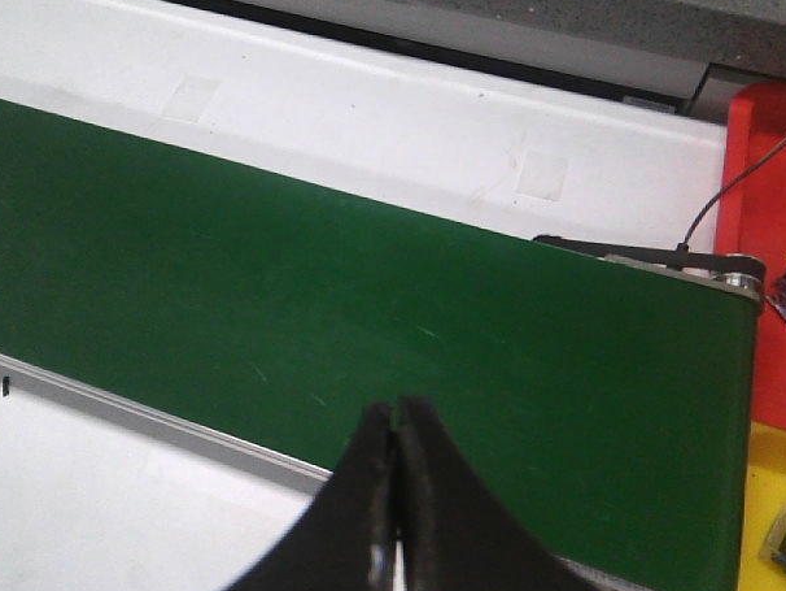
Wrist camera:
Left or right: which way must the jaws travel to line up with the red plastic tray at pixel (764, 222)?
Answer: right
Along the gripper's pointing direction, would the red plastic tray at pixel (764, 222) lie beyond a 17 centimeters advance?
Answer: yes
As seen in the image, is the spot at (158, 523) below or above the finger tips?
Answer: below
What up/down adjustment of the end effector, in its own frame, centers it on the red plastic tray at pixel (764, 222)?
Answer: down: 4.5 centimeters
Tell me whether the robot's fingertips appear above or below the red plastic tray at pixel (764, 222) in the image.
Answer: below
